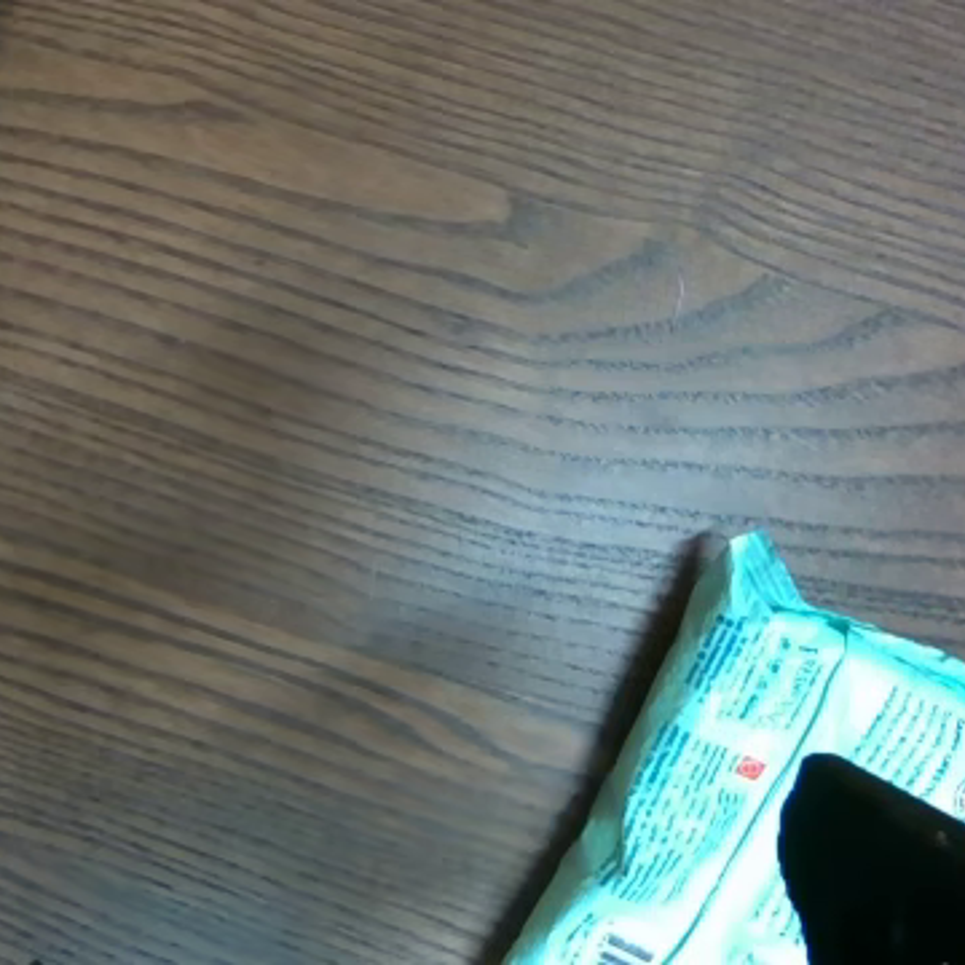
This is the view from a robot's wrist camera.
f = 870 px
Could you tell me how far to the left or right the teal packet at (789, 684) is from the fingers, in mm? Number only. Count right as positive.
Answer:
92
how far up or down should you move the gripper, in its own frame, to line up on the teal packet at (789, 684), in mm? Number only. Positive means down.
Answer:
46
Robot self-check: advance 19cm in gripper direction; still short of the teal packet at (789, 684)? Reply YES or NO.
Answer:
NO
